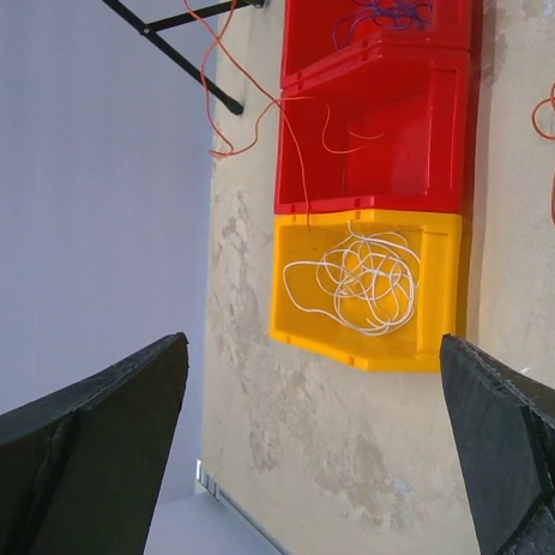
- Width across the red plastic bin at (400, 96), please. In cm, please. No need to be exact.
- About 12 centimetres.
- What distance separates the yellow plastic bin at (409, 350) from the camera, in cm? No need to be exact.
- About 37 centimetres.
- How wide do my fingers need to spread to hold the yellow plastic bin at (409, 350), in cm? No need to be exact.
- About 12 centimetres.
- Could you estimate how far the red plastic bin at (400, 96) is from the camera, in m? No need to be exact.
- About 0.42 metres.
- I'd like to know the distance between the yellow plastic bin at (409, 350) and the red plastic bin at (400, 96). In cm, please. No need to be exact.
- About 23 centimetres.
